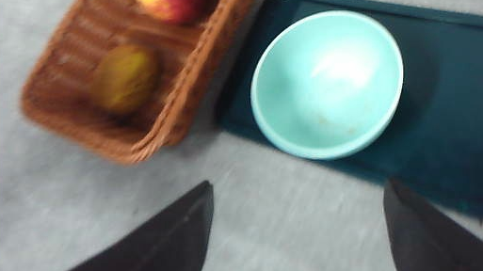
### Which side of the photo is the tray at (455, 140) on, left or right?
right

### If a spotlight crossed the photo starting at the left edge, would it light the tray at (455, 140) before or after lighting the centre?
after

